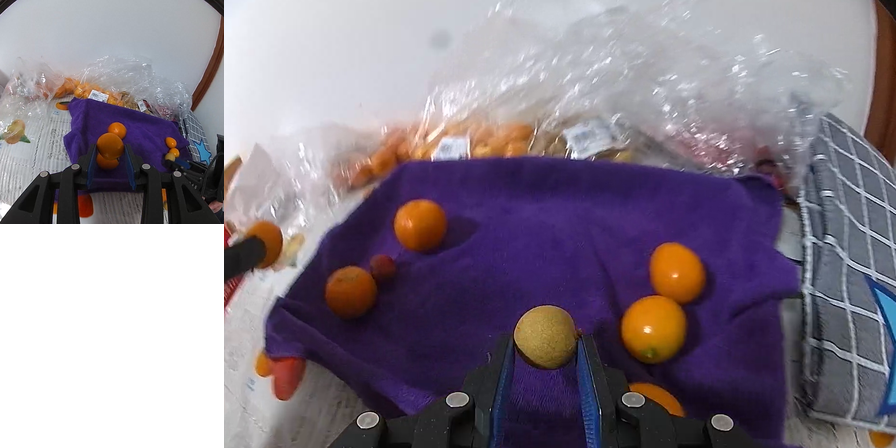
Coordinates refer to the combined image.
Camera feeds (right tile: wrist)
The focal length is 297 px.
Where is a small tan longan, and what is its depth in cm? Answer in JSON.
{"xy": [545, 336], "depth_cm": 11.3}
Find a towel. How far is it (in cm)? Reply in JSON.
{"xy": [549, 229], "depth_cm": 22.5}
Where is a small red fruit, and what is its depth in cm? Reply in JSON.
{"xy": [382, 267], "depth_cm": 20.1}
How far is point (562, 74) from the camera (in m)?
0.28
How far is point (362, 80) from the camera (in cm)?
35.5
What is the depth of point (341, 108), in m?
0.40
